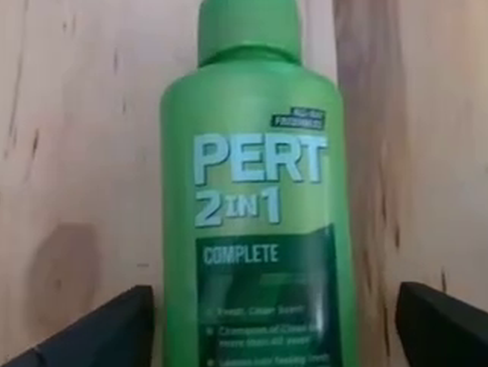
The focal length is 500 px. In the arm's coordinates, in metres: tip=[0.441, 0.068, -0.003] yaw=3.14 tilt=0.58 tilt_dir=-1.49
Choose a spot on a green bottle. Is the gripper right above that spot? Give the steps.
Green bottle: pixel (259, 247)
Spot straight below the gripper: (285, 301)
Error right in the picture ≈ -0.005 m
Error up in the picture ≈ 0.007 m
Picture right, in the arm's axes = (cos(yaw), sin(yaw)) = (cos(3.14), sin(3.14)) = (-1.000, 0.002)
Picture up, in the arm's axes = (-sin(yaw), cos(yaw)) = (-0.002, -1.000)
Move = error right * picture right + error up * picture up = -0.005 * (-1.000, 0.002) + 0.007 * (-0.002, -1.000) = (0.005, -0.007) m
Target = tip + move = (0.441, 0.068) + (0.005, -0.007) = (0.446, 0.061) m
Distance to move = sqrt(0.005^2 + (-0.007)^2) = 0.009 m
Lined up (within 0.02 m)? 0.009 < 0.02, so yes
